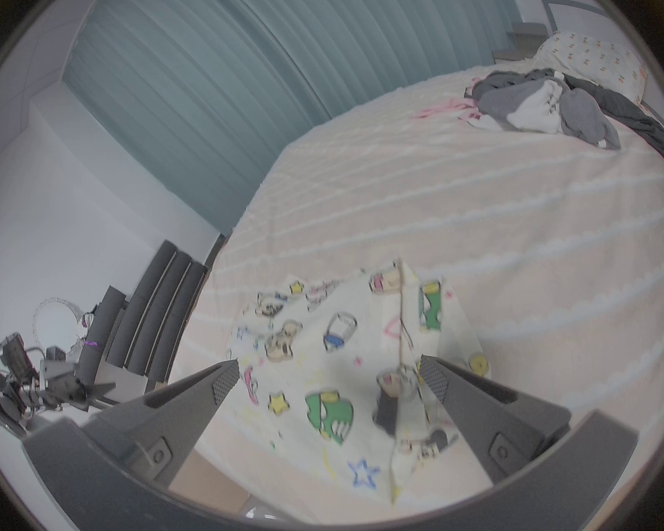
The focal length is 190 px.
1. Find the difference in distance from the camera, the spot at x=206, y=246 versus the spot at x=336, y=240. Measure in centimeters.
150.6
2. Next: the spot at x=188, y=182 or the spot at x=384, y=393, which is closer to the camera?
spot at x=384, y=393
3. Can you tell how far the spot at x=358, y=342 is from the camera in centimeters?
16.3
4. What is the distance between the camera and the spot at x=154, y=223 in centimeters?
135.7
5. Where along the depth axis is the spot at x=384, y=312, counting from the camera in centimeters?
16.8
